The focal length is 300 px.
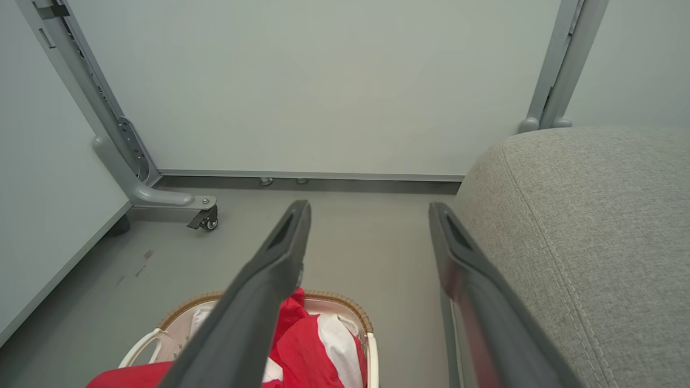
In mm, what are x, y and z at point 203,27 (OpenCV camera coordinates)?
(-283, -334, 591)

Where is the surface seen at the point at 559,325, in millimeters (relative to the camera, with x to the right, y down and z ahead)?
(156, 96, 208)

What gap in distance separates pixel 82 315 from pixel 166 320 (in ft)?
1.160

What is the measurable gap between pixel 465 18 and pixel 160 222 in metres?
0.866

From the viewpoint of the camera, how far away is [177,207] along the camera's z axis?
0.736m

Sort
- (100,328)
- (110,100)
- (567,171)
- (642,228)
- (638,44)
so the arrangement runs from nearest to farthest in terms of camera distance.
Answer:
(642,228) → (567,171) → (638,44) → (100,328) → (110,100)

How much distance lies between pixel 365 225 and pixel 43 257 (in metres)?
0.640

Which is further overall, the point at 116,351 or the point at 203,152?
the point at 203,152

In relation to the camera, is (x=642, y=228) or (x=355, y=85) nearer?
(x=642, y=228)

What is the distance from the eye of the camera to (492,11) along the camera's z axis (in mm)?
508

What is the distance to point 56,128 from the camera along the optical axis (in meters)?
0.563

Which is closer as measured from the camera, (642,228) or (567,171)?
(642,228)

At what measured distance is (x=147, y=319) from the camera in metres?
0.592

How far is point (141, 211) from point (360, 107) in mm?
634

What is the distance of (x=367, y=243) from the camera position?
2.260 feet

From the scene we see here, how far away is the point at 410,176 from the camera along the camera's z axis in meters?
0.761

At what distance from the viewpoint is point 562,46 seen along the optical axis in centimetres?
52.9

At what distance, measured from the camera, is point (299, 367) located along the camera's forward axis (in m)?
0.366

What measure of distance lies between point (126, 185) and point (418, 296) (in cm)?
70.6

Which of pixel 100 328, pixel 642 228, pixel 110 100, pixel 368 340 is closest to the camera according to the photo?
pixel 642 228

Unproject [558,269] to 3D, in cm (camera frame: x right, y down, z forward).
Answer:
(17.2, 6.1, 23.1)

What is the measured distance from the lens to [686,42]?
481 millimetres

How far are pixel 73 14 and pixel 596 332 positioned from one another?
96.3 cm
